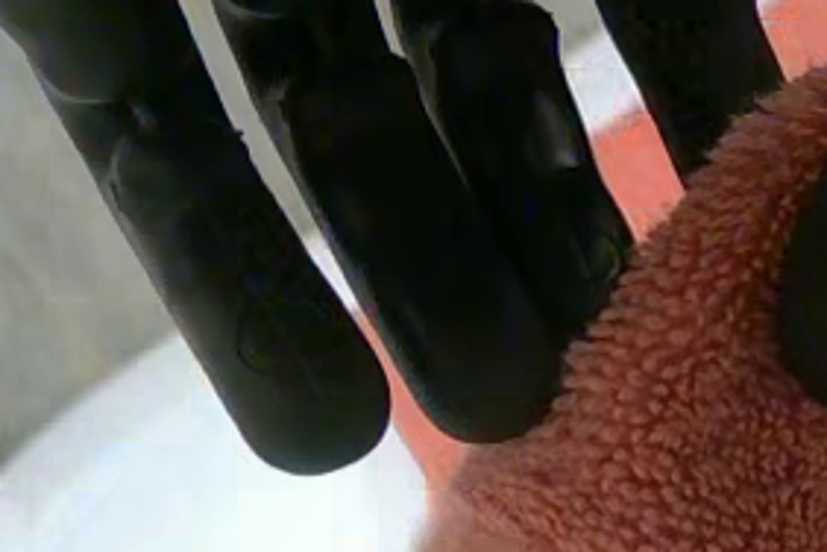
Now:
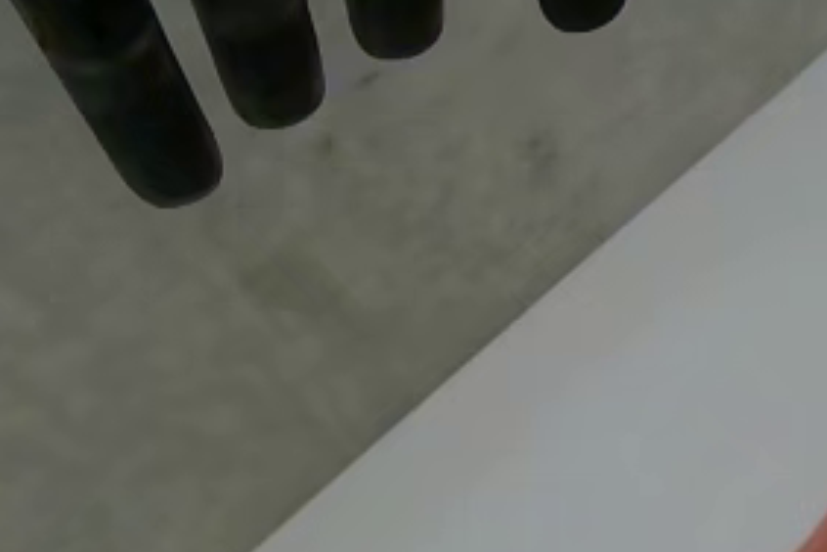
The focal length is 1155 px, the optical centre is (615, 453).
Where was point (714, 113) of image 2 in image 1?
out of view
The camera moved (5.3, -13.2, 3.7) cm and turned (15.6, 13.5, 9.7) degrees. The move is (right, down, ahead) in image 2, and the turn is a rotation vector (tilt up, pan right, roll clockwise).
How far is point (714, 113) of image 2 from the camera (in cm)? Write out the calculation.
Same point in image 1: out of view, so can't triangulate
Estimated depth ~ 79.8 cm
